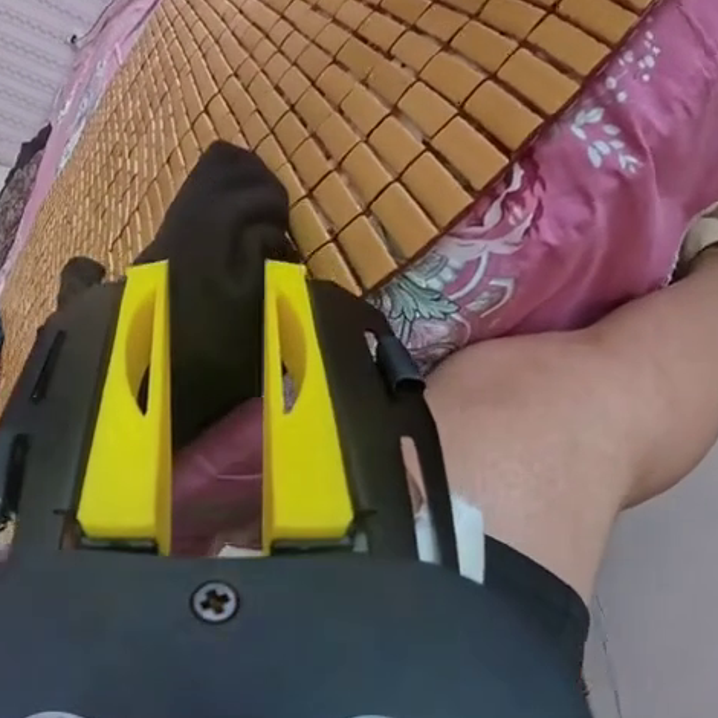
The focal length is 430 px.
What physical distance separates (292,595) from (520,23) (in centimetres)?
28.1

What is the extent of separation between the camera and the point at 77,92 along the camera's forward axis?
3.577ft

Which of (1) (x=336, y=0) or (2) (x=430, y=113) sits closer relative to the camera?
(2) (x=430, y=113)

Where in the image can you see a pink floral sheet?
(689, 98)

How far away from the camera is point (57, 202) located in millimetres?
823

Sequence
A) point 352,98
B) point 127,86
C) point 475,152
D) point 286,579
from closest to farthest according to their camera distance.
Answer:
point 286,579, point 475,152, point 352,98, point 127,86

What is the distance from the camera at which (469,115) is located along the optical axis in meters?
0.218

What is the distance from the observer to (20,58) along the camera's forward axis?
1.313 metres

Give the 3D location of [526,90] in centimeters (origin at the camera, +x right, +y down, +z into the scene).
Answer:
(9.9, -13.2, 19.7)

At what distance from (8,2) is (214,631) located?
8.171 ft

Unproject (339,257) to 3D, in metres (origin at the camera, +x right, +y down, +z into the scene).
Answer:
(-0.011, -0.063, 0.265)

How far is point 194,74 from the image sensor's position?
451 mm

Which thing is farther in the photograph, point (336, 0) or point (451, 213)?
point (336, 0)

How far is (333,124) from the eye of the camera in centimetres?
28.0

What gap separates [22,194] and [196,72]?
1.318 meters

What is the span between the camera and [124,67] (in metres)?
0.726

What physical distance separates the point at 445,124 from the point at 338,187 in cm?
8.2

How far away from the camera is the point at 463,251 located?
0.245 metres
